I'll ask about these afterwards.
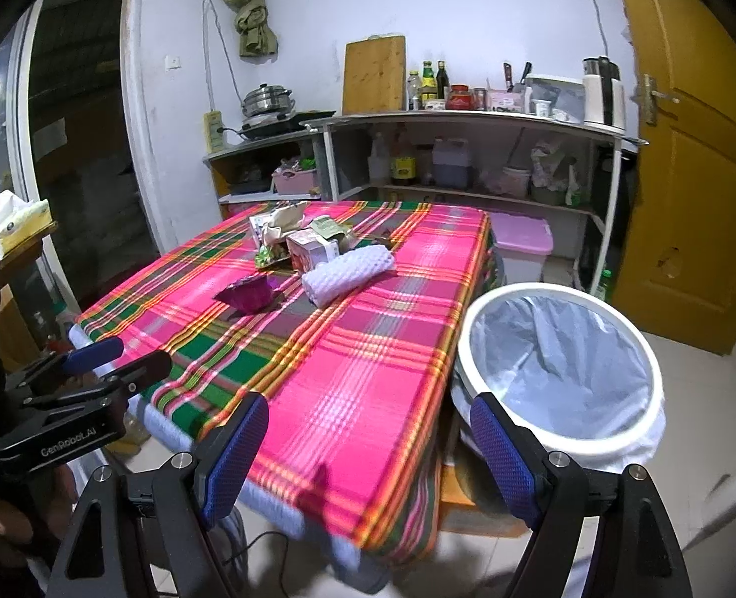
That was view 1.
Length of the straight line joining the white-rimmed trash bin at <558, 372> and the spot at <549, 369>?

1.7 centimeters

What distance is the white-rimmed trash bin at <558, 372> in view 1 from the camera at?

36.6 centimeters

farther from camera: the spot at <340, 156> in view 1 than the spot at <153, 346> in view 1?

yep

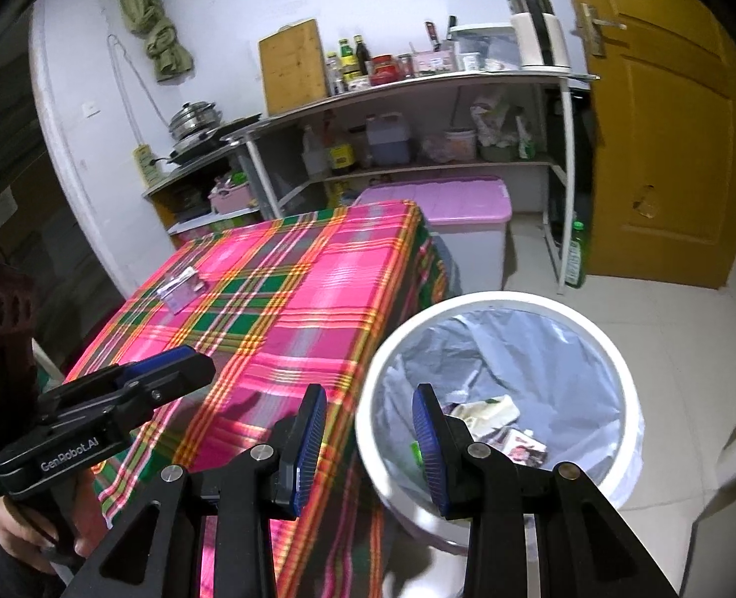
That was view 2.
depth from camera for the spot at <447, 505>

6.2 centimeters

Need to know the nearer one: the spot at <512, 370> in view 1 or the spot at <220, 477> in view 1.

the spot at <220, 477> in view 1

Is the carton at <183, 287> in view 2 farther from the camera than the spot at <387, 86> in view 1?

nope

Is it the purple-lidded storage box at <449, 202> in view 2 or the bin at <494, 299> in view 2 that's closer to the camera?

the bin

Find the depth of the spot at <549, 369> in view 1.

37.9 centimeters

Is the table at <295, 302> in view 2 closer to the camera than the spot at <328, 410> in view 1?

nope

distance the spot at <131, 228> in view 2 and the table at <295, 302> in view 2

139.8 centimeters

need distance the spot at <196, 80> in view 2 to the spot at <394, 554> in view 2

216.4 centimeters

